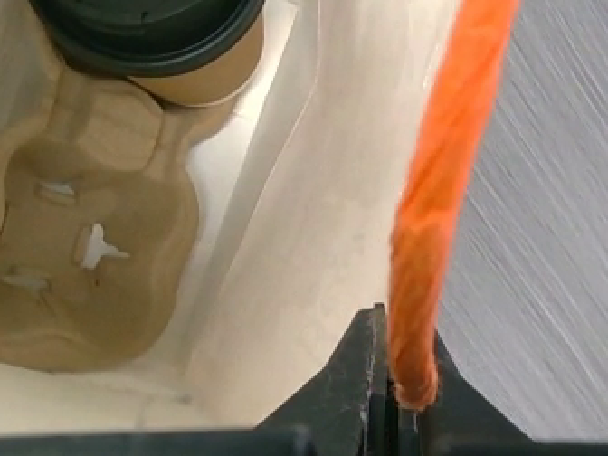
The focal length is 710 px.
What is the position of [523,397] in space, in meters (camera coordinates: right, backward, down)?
(0.138, -0.428, 0.106)

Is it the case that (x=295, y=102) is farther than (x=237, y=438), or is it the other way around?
(x=295, y=102)

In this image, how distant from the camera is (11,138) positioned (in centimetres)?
29.0

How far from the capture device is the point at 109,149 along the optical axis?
31.0cm

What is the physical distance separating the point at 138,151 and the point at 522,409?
27.7 cm

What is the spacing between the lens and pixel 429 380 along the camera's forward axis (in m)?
0.088

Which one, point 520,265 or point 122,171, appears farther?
point 520,265

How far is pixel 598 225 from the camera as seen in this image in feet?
1.442

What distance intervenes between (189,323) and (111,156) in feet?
0.282

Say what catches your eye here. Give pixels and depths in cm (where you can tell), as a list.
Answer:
- tan pulp carrier (57, 252): 31.2 cm
- orange handle (464, 134)

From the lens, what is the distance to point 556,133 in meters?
0.432

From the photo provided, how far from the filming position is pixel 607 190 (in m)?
0.441

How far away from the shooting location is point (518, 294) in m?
0.427

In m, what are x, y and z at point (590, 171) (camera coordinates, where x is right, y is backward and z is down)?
(0.185, -0.438, -0.037)

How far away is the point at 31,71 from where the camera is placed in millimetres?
298

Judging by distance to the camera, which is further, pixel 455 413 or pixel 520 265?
pixel 520 265

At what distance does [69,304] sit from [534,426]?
0.285 meters

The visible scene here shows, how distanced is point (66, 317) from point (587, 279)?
0.308 meters
